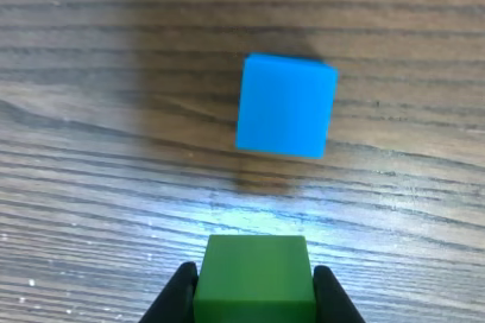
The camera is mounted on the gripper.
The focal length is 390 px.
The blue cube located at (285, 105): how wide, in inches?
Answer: 1.0 inches
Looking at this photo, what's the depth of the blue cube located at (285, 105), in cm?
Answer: 10.9 centimeters
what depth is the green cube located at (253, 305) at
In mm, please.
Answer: 78 millimeters
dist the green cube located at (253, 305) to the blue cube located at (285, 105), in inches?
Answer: 2.2 inches
